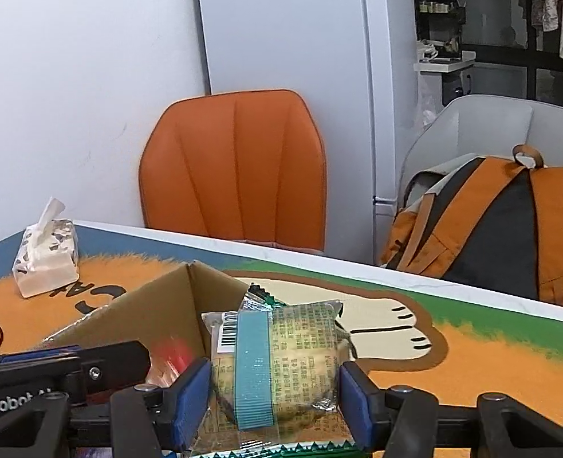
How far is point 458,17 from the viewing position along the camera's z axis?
8.328ft

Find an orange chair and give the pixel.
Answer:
[238,169]

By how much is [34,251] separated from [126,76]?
0.632 m

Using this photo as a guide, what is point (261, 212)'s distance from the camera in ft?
3.657

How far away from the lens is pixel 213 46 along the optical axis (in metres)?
1.142

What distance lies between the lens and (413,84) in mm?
1246

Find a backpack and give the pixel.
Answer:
(490, 227)

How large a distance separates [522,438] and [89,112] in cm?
102.3

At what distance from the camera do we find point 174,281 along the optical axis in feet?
1.068

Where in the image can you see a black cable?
(1, 332)

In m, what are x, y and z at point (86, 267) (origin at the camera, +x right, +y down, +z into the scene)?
(-0.282, 0.053, 0.576)

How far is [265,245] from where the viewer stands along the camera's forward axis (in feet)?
3.693

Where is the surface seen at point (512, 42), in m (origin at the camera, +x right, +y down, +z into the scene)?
(1.663, -1.386, 2.572)

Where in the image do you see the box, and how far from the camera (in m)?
[158, 301], 0.317 m

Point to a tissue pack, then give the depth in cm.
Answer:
[46, 255], 51.0 cm

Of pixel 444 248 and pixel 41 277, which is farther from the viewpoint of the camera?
pixel 444 248

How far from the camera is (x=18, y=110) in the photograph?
0.743 metres

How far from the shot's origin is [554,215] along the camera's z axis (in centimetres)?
60.4

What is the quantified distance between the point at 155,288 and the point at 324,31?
0.898 metres

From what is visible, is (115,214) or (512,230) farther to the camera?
(115,214)

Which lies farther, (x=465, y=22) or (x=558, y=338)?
(x=465, y=22)

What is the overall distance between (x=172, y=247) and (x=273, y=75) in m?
0.672
